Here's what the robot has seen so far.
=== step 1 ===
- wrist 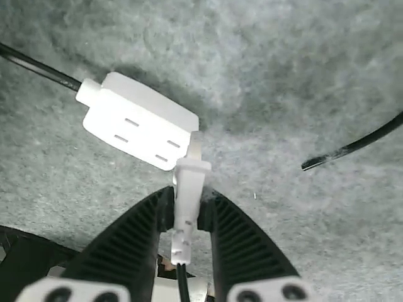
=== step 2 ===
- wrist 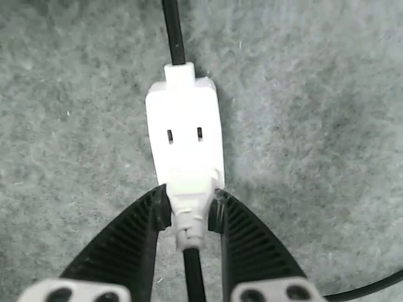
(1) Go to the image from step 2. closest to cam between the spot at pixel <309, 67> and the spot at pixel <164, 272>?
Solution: the spot at pixel <309, 67>
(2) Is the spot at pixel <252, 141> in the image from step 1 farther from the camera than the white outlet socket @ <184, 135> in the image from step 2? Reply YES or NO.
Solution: YES
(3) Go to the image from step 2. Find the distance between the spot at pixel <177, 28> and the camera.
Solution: roughly 4.3 inches
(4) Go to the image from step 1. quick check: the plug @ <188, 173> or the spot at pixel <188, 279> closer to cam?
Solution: the plug @ <188, 173>
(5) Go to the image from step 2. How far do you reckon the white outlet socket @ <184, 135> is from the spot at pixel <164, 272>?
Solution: roughly 4.0 inches
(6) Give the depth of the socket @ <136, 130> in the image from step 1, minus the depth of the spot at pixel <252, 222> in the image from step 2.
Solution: 1.2 inches
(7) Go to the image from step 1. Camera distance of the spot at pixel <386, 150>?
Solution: roughly 6.1 inches
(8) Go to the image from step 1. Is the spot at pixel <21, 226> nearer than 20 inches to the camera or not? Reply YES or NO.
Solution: YES
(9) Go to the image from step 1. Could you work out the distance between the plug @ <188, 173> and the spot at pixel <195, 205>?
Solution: roughly 0.5 inches
